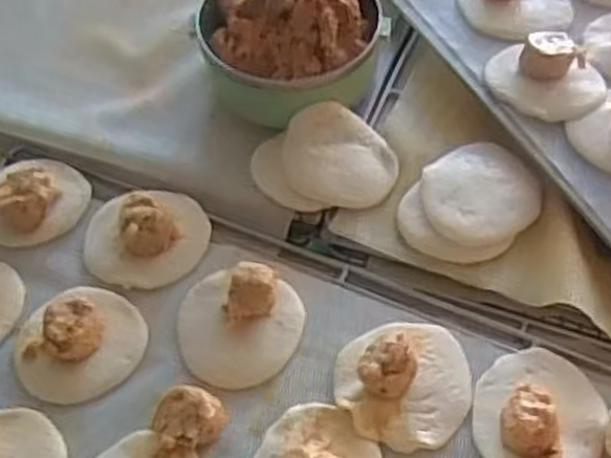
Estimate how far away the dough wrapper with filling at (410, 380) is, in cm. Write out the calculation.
Opposite edges: (333, 388), (472, 388)
True size ≈ 9.3 cm
Size in the image = 472 - 333 = 139 px
Focal length ≈ 830 px
Distance = focal length · true size / size in the image = 830 · 9.3 / 139 = 55.5 cm
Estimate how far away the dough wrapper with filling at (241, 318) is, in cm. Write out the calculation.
Opposite edges: (241, 261), (241, 391)
True size ≈ 9.0 cm
Size in the image = 391 - 261 = 130 px
Distance = focal length · true size / size in the image = 830 · 9.0 / 130 = 57.5 cm
